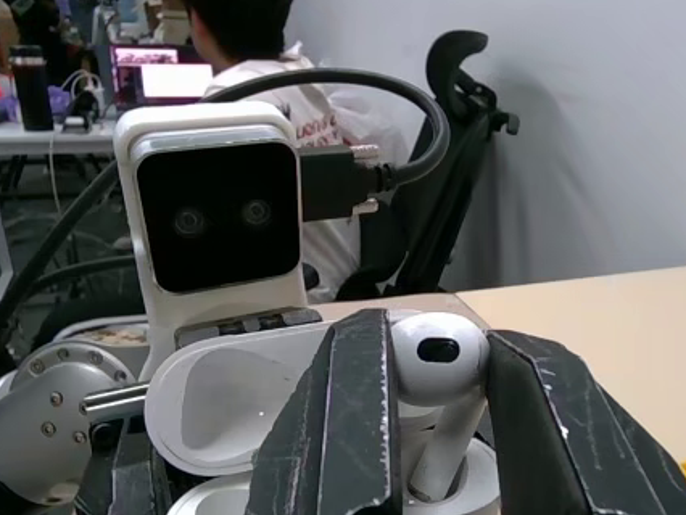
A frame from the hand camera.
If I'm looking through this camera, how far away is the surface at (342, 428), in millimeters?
about 65 mm

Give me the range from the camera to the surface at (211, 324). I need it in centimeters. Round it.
about 17 cm

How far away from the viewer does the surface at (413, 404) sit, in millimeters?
about 94 mm

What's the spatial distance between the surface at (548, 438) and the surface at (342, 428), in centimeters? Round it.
about 2 cm

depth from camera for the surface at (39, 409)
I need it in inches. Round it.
about 9 in

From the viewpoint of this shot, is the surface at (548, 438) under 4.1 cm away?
no

